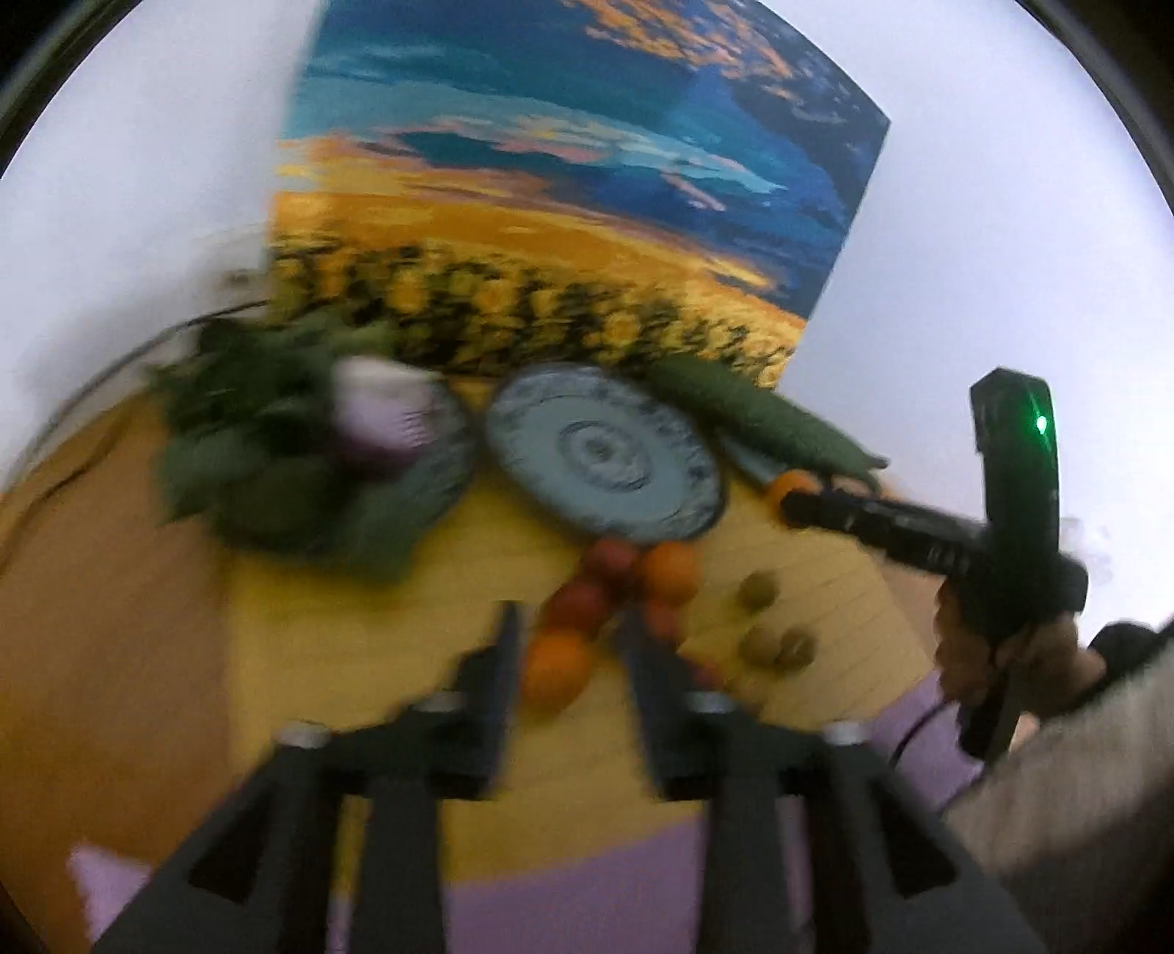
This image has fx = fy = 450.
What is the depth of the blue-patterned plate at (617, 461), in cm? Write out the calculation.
True size ≈ 16.8 cm
Opposite edges: (497, 394), (716, 520)
Size in pixels = √((716 − 497)² + (520 − 394)²) = 253 px
Distance = focal length × true size / size in pixels = 450 × 16.8 / 253 = 29.9 cm
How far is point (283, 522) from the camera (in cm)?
15.5
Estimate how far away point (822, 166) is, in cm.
27.7
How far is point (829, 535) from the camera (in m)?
0.350
